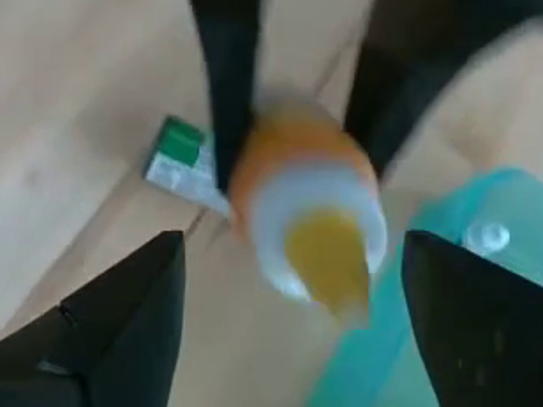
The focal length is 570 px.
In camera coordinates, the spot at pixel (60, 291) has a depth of 28.3 centimetres.
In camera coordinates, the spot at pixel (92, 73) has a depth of 29.6 centimetres.
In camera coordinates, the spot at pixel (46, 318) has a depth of 7.2 centimetres.
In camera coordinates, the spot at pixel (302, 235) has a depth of 10.9 centimetres.
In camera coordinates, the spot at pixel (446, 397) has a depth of 10.0 centimetres.
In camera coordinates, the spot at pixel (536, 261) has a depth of 34.2 centimetres.
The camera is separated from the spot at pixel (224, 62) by 12.9 centimetres.
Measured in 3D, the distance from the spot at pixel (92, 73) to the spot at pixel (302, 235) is 22.5 centimetres.
